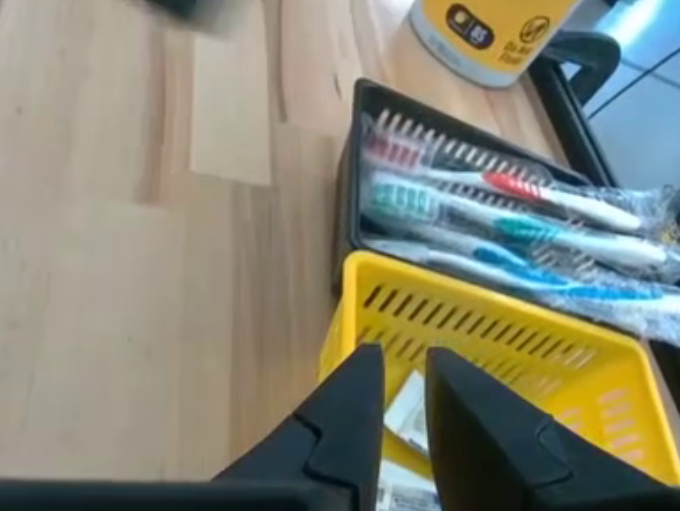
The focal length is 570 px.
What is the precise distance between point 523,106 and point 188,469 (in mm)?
390

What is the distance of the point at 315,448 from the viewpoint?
6.5 centimetres

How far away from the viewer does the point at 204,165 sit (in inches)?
11.12

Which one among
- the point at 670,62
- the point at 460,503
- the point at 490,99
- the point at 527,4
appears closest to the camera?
the point at 460,503

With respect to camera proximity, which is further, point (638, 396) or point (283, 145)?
point (283, 145)

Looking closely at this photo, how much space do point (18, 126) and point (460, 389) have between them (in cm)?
23.9

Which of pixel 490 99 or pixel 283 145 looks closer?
pixel 283 145

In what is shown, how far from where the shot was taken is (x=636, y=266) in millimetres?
282

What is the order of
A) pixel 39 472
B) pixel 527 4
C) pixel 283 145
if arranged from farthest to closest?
pixel 527 4 → pixel 283 145 → pixel 39 472

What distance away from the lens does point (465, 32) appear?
1.396 ft

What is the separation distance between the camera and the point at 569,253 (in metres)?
0.28

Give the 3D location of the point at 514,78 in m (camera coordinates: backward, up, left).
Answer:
(-0.461, 0.143, -0.142)

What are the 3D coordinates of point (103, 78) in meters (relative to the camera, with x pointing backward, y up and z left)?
(-0.286, 0.087, 0.116)

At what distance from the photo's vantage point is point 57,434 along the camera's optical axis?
18.9 centimetres

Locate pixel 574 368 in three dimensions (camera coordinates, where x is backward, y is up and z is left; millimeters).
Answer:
(-269, -54, -113)

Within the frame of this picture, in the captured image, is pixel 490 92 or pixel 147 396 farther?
pixel 490 92

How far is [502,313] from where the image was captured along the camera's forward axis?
240mm

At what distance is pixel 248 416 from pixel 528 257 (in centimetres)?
15.4

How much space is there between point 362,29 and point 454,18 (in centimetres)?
6.9

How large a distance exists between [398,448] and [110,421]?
0.11 meters

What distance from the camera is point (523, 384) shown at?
27.9cm

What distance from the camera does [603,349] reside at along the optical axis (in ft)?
0.84

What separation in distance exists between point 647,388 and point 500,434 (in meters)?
0.22
